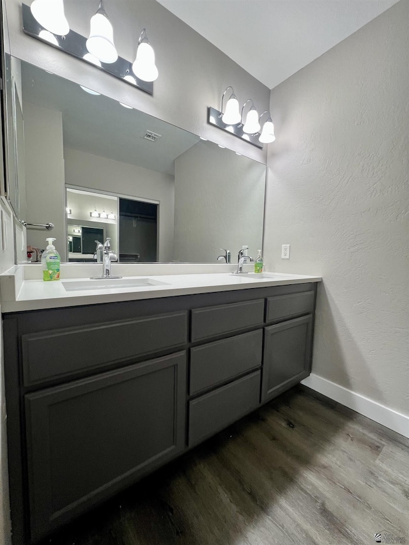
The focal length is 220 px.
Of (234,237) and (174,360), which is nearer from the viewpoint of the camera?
(174,360)

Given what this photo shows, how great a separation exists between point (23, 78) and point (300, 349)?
7.08 feet

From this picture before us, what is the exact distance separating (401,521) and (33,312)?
59.4 inches

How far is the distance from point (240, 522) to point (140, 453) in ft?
1.46

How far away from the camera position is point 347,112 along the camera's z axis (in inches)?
58.2

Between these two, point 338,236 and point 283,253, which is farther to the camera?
point 283,253

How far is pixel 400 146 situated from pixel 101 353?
1828mm

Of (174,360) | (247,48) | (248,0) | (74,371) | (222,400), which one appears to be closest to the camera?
(74,371)

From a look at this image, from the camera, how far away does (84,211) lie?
1225mm

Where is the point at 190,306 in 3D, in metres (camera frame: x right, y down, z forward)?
(-0.06, 0.14, 0.95)

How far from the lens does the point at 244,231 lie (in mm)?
1952

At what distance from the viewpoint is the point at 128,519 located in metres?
0.83

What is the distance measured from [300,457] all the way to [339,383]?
0.67m

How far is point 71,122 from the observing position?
1157mm

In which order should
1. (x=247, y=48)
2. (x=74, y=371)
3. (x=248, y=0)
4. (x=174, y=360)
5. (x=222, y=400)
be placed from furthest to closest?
(x=247, y=48)
(x=248, y=0)
(x=222, y=400)
(x=174, y=360)
(x=74, y=371)

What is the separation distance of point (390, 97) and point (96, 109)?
1.67 metres

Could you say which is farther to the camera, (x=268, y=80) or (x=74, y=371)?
(x=268, y=80)

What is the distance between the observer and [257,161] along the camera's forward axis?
197 centimetres

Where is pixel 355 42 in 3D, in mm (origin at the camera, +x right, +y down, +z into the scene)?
(962, -1465, 1430)

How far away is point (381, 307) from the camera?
1.37 meters

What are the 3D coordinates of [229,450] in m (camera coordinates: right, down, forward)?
(0.13, 0.91, 1.14)

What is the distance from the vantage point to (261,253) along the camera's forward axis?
6.75 ft

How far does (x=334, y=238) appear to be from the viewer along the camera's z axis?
1.57 meters
